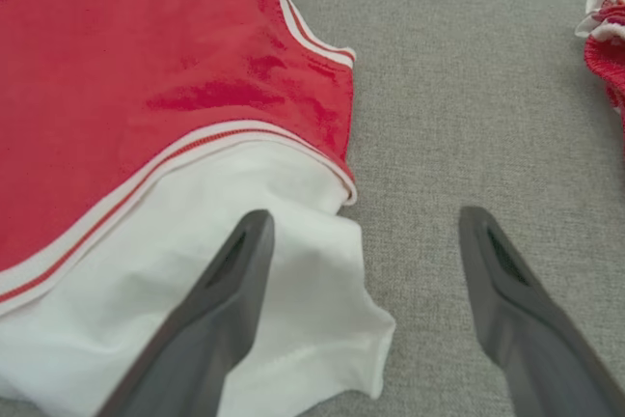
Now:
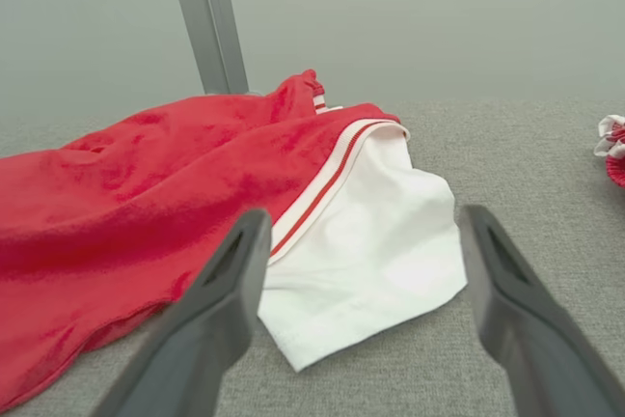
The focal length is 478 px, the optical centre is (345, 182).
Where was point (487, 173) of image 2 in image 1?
[450, 40]
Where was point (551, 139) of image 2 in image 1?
[530, 10]
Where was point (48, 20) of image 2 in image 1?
out of view
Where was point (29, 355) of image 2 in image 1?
out of view
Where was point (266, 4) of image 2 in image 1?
out of view
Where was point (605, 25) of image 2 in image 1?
out of view
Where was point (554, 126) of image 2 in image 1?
out of view
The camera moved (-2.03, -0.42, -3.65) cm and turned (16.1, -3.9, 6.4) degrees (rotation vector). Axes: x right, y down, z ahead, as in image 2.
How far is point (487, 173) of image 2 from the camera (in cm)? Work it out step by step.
Match in image 1: (450, 40)
Lens distortion: small
With the camera's turn undone = (450, 40) rotated by (-16.1, 3.9, -6.4) degrees = (470, 165)
Shift in x = 470 - 487 = -17 px
Pixels from centre = 470 - 345 = 125 px
Depth = (focal length * move right - pixels from centre * move ahead) / shift = (478 * (-2.03) - 125 * (-3.65)) / (-17) = (-970.34 - (-456.25)) / (-17) = -514.09 / (-17) = 30.2 cm
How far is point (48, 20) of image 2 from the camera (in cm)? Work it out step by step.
Match in image 1: out of view, so can't triangulate
Estimated depth ~ 69.4 cm
